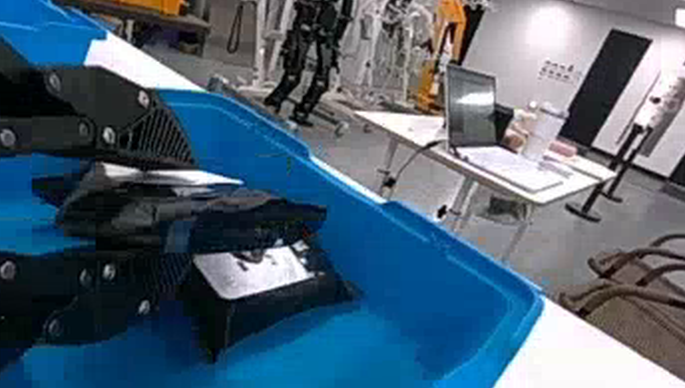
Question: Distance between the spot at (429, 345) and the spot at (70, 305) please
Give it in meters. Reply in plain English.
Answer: distance from the spot at (429, 345) to the spot at (70, 305) is roughly 0.23 m

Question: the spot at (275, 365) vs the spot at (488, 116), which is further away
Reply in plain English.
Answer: Between the spot at (275, 365) and the spot at (488, 116), the greater distance from the camera belongs to the spot at (488, 116).

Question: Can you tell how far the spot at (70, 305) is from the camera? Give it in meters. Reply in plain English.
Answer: The distance from the camera to the spot at (70, 305) is 0.12 m.

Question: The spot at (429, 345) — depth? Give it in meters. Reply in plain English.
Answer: The distance from the camera to the spot at (429, 345) comes out to 0.29 m.

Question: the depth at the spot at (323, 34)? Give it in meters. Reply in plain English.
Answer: The distance from the camera to the spot at (323, 34) is 3.30 m.

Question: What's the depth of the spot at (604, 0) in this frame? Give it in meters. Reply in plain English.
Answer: The range from the camera to the spot at (604, 0) is 6.32 m.

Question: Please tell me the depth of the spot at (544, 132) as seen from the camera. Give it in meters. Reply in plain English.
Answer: The distance from the camera to the spot at (544, 132) comes out to 1.41 m.

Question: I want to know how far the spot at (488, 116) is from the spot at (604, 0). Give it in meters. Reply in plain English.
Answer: Straight-line distance, the spot at (488, 116) to the spot at (604, 0): 6.46 m.

